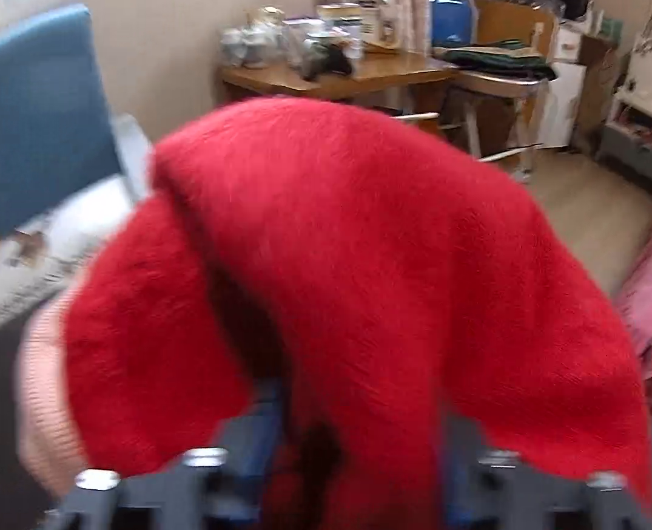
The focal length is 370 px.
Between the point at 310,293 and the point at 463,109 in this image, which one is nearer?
the point at 310,293

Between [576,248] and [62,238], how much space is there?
1.512 metres

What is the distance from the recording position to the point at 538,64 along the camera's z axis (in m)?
1.046

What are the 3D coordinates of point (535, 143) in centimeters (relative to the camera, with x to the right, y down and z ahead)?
(97.1, -58.6, 149.2)

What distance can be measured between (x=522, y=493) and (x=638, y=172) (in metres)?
2.207

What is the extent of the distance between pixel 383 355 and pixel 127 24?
3.820 ft

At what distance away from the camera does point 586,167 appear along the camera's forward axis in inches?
63.77

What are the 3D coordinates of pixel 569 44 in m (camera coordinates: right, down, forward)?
(1.062, -1.021, 1.198)

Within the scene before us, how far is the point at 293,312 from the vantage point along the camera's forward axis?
93 millimetres

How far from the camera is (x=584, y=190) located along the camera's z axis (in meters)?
1.446

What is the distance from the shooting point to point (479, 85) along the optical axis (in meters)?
1.085

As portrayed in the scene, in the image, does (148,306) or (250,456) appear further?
(148,306)

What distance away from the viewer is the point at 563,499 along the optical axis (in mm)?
56

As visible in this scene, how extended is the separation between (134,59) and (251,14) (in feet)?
1.213

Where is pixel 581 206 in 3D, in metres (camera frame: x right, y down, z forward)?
(1.117, -0.278, 1.354)

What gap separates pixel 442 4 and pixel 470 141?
0.560 m

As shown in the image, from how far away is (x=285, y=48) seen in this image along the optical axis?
91.8 cm

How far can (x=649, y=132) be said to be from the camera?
1322 mm

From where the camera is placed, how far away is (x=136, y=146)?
25.47 inches

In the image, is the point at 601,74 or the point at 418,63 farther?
the point at 601,74

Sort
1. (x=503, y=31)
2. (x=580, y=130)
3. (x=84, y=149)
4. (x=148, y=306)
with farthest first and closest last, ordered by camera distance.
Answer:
(x=580, y=130), (x=503, y=31), (x=84, y=149), (x=148, y=306)

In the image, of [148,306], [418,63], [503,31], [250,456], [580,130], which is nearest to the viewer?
[250,456]

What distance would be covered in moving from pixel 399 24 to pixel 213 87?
0.593 meters
